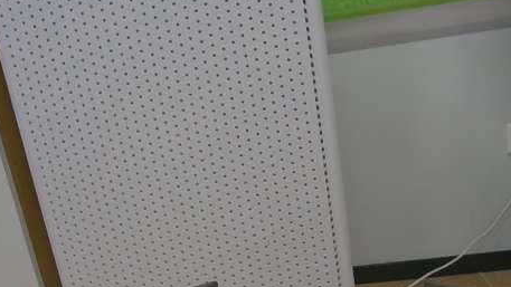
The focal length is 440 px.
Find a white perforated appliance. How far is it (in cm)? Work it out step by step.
Pixel: (159, 37)
Opposite edges: (29, 158), (328, 79)
Apparent size = sqrt((328 - 29)^2 + (158 - 79)^2) = 309 px
Physical size ≈ 54.3 cm
Distance from the camera = focal length * physical size / apparent size = 440 * 54.3 / 309 = 77.3 cm
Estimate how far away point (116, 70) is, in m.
0.729
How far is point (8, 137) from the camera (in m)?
0.817
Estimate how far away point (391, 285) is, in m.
1.312
